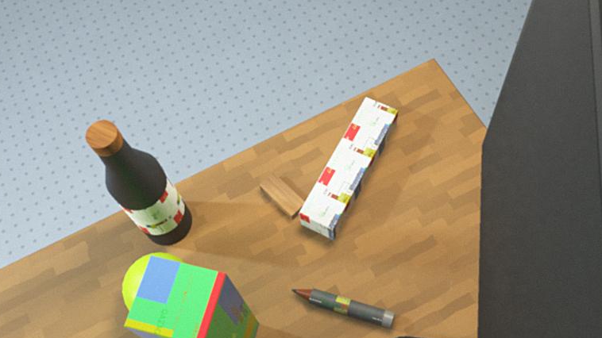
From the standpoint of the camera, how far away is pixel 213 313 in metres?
0.553

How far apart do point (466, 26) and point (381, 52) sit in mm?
239

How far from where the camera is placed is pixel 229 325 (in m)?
0.613

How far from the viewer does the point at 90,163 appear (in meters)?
1.634

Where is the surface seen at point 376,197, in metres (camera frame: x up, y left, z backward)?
(-0.036, -0.094, -0.800)

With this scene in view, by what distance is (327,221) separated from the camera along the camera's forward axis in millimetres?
752

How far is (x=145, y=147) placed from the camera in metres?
1.639

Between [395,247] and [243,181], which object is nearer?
[395,247]

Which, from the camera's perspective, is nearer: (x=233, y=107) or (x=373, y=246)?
(x=373, y=246)

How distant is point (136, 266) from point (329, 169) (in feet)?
0.820

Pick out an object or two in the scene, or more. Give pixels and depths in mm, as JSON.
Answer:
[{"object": "bottle", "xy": [140, 186], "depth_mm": 663}, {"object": "box", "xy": [349, 168], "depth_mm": 779}, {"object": "block", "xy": [282, 195], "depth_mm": 797}]

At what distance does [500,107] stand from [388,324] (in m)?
0.288

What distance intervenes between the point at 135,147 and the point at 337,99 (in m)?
0.525

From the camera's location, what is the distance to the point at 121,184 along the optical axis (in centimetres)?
65.5

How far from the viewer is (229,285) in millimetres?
586

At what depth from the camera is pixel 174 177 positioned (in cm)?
159.6

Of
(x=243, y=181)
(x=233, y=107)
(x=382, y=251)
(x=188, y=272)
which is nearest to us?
(x=188, y=272)

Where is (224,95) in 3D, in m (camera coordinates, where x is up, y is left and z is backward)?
(0.191, 0.199, -1.687)
